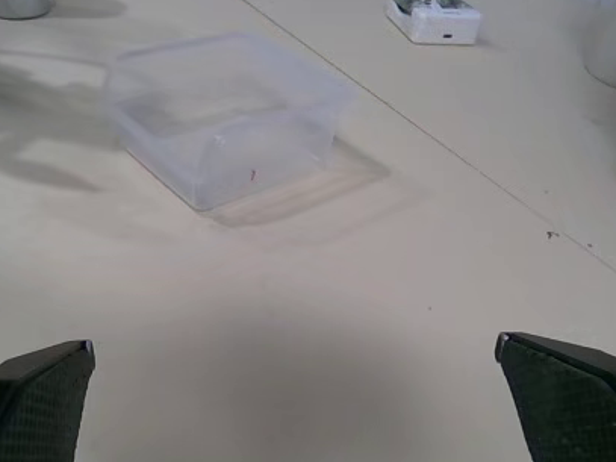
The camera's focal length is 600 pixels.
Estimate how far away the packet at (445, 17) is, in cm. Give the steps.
Real span: about 7.7 cm
Edges: (387, 14), (480, 19)
Apparent span = sqrt((480 - 387)^2 + (19 - 14)^2) = 93 px
Distance = focal length * real span / apparent span = 600 * 7.7 / 93 = 49.7 cm
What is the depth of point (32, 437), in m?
0.075
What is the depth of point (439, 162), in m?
0.351
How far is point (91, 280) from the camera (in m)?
0.256
